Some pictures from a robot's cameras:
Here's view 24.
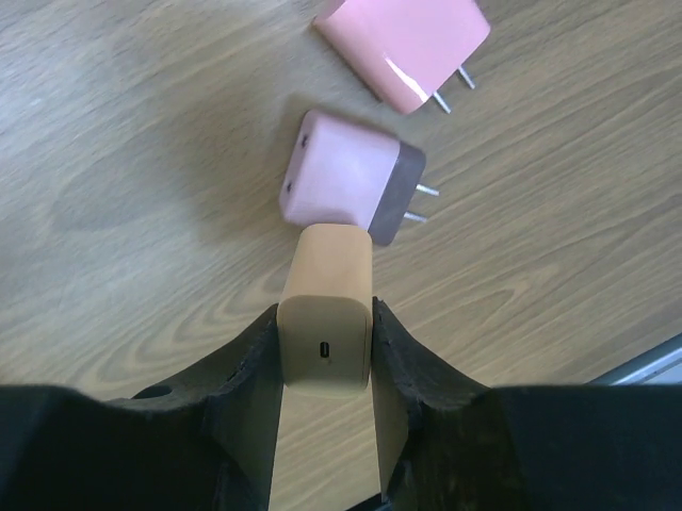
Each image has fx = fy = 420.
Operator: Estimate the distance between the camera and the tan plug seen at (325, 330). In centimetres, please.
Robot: 12.0 cm
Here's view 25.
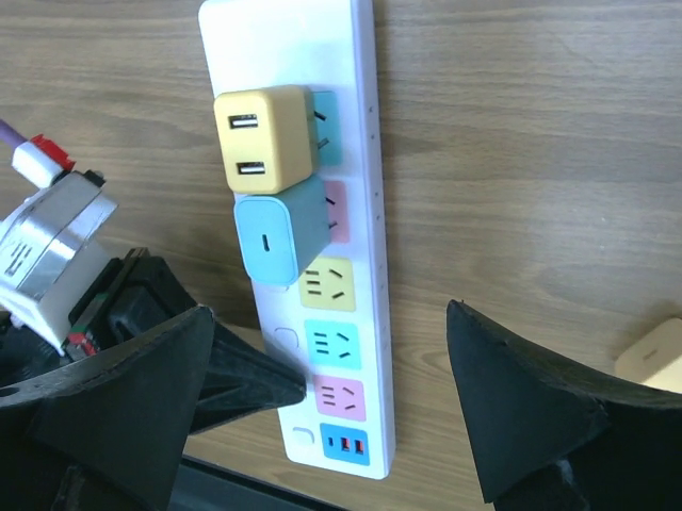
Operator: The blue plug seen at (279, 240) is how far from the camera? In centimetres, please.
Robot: 18.1 cm
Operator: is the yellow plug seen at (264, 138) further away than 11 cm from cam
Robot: yes
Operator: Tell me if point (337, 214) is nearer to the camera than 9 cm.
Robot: no
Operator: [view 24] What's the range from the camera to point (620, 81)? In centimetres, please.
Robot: 20.1 cm
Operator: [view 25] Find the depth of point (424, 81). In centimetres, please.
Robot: 20.3 cm
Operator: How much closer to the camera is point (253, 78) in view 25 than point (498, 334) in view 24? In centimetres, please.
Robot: 5.9 cm
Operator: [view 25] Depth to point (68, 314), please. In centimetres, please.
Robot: 19.2 cm
